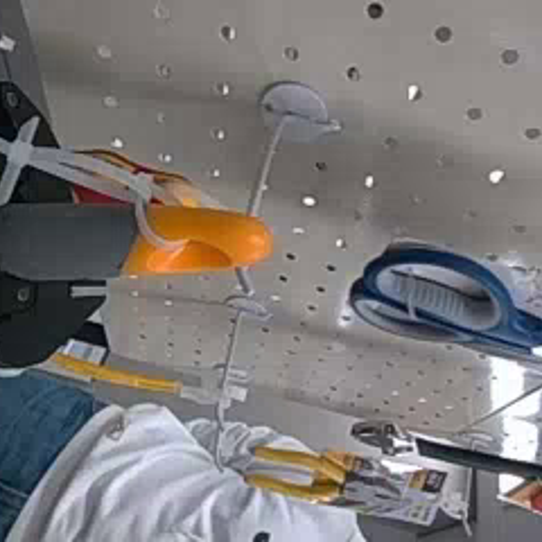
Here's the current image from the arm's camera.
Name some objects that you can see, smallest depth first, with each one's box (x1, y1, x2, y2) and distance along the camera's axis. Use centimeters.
metal pegboard hook: [212, 84, 341, 470]; 23.9 cm
yellow handled tool: [52, 352, 183, 395]; 35.3 cm
yellow handled pliers: [246, 447, 348, 504]; 49.3 cm

